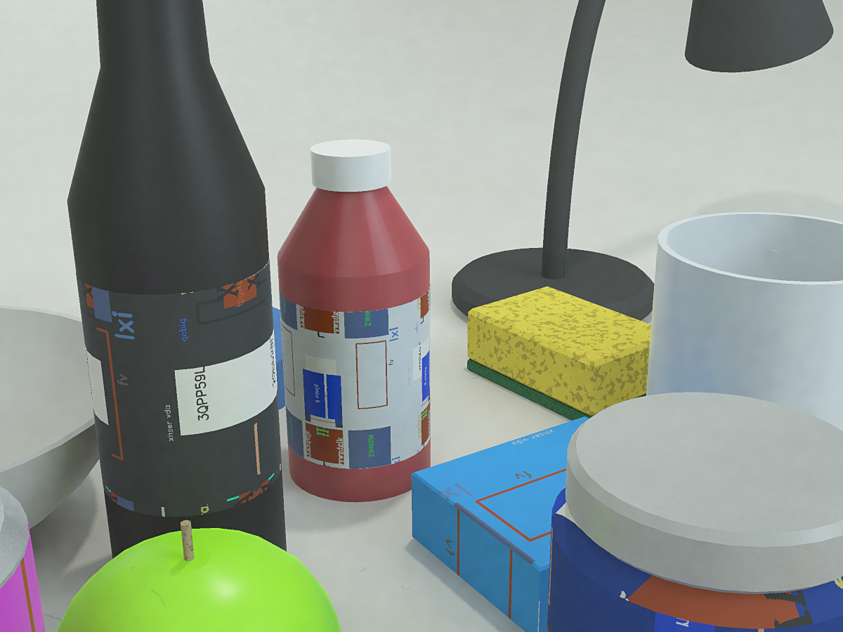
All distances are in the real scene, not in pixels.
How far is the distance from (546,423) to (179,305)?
0.221 m

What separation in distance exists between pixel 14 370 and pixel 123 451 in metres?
0.158

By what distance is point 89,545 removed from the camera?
406 millimetres

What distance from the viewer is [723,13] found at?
650 mm

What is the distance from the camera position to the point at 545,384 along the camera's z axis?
50.6cm

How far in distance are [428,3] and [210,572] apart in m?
2.194

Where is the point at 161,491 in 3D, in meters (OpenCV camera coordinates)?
(-0.082, 0.055, 0.346)

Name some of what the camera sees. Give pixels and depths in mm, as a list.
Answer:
- bottle [355, 331]: 408 mm

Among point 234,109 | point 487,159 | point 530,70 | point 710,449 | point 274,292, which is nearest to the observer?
point 710,449

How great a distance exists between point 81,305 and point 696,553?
0.204 meters

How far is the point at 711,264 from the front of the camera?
1.508 feet

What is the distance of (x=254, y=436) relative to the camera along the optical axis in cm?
35.3

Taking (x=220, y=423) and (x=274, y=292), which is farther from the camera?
(x=274, y=292)

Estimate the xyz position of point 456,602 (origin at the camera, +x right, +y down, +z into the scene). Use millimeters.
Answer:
(12, 97, 372)

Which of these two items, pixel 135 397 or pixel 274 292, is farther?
pixel 274 292

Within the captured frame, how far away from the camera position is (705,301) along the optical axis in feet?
1.285

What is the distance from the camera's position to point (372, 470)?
16.91 inches

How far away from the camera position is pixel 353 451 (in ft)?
1.396
